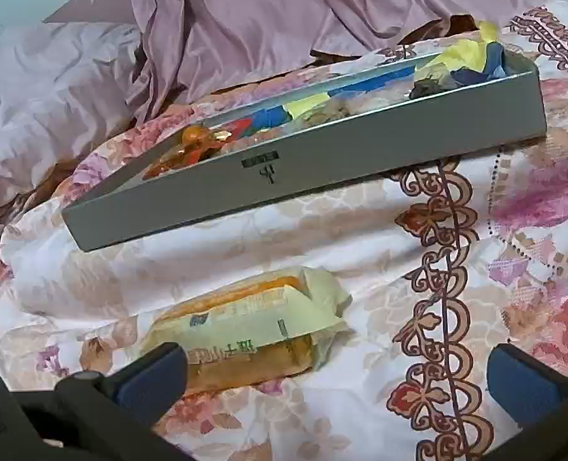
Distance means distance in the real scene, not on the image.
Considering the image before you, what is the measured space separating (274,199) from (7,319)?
367 millimetres

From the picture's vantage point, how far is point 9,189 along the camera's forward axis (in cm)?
72.8

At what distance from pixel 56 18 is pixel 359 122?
60.37 inches

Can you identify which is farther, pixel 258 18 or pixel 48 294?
pixel 258 18

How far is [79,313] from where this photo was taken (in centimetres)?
39.1

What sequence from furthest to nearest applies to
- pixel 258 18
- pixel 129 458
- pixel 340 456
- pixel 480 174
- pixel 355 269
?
pixel 258 18 → pixel 355 269 → pixel 480 174 → pixel 340 456 → pixel 129 458

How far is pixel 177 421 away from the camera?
272 mm

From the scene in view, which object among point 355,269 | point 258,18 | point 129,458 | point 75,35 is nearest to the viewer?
point 129,458

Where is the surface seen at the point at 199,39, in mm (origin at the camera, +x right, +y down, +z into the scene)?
(-205, -443, 1025)

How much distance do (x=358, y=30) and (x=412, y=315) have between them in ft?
2.255

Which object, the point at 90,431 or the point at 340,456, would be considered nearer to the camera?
the point at 90,431

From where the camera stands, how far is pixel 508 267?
238 mm

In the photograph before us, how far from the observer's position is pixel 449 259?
271 mm

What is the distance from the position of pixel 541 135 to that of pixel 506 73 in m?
0.116

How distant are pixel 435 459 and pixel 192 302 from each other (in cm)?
16.7

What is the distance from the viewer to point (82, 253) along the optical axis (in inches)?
14.31

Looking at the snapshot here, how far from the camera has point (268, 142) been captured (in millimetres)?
268

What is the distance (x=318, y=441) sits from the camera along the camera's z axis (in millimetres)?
225

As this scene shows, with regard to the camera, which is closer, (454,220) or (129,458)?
(129,458)

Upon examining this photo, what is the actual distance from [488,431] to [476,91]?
0.171m

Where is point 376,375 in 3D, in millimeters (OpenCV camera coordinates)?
(49, 80, 246)

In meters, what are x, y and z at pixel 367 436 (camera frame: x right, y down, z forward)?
(0.040, 0.103, 0.216)

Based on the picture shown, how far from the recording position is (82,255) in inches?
14.29
